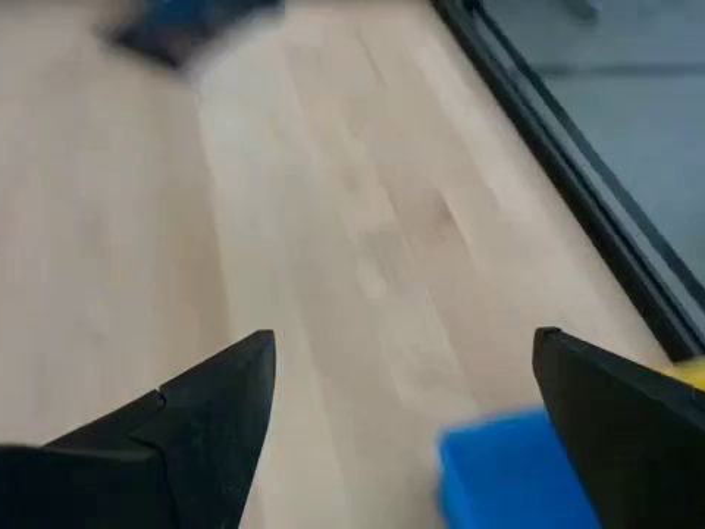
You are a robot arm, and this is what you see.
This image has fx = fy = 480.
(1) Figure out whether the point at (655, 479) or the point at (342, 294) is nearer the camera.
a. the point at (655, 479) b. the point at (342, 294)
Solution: a
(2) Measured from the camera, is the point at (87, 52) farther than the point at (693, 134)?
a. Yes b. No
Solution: b
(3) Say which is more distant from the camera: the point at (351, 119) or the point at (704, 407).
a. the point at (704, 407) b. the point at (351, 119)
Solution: b
